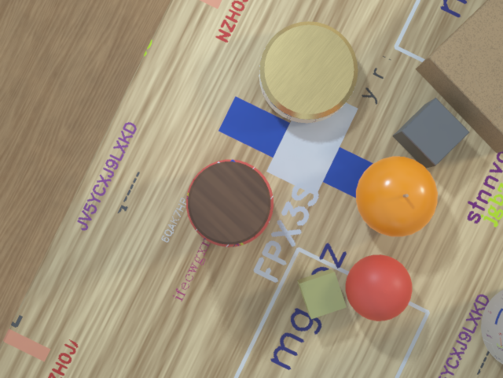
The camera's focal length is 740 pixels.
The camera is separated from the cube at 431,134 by 627 mm.
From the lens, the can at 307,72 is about 634 mm away.
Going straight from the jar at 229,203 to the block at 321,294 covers 134 mm.
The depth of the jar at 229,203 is 556 mm.
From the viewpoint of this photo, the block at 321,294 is 632 mm away.
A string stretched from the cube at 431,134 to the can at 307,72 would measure 117 mm.
